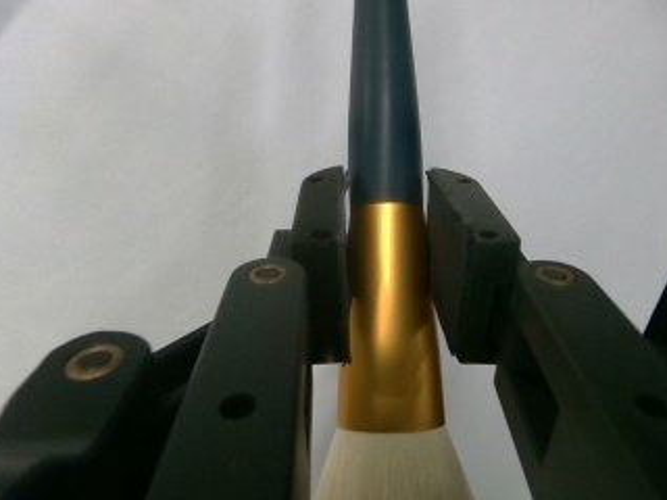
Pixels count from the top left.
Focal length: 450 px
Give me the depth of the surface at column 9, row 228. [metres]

About 0.167 metres.

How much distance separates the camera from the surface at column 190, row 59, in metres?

Around 0.179 metres.

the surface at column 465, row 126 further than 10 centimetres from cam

yes

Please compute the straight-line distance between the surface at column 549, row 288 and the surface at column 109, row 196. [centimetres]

Best guess: 15.5 centimetres.

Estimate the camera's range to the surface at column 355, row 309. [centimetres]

Looks like 9.4 centimetres.

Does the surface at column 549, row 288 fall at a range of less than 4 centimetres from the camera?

no

